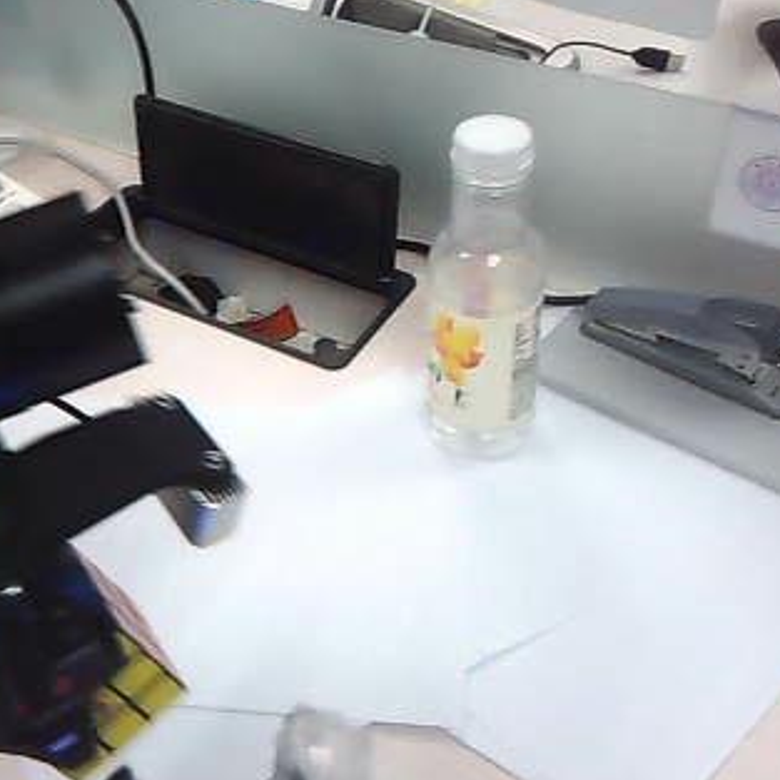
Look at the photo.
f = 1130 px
**Question:** If you faced the camera, which of your ears, left or right, would be farther from the grey stapler?
Options: left | right
**Answer:** right

**Question:** Seen from in front of a backlit sign showing this photo, does the white cap seen at (492, 150) appear to the left or right of the grey stapler?
Options: right | left
**Answer:** left

